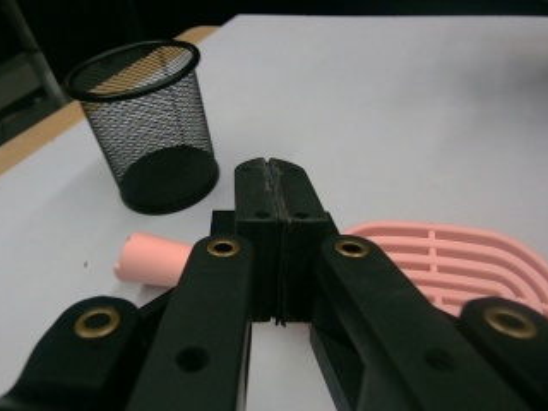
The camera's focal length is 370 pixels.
### Tell me how far into the scene the pink brush located at x=470, y=264 sits, measured from the camera. Give it in metres. A rough figure will do.
0.18 m.

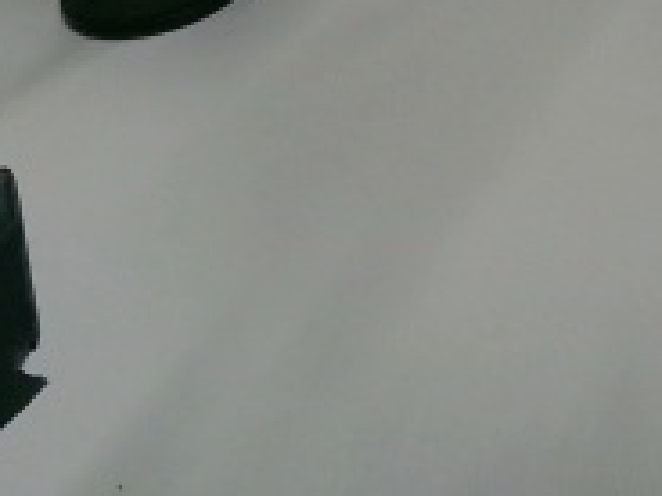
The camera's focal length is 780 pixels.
### Tell me how far into the scene the spot at x=221, y=364 sits, measured from the camera. Give it in metres. A rough figure will do.
0.18 m.

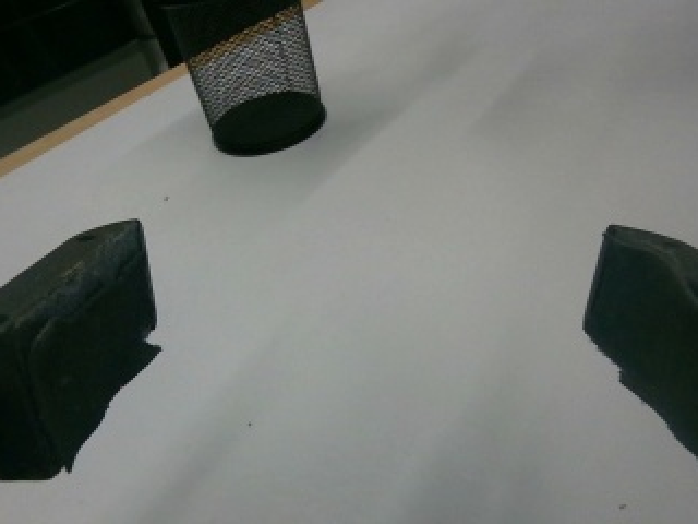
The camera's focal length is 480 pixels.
### Tell me how far into the scene the spot at x=570, y=193 sits, measured from the camera. Give it in metres. A rough figure will do.
0.23 m.

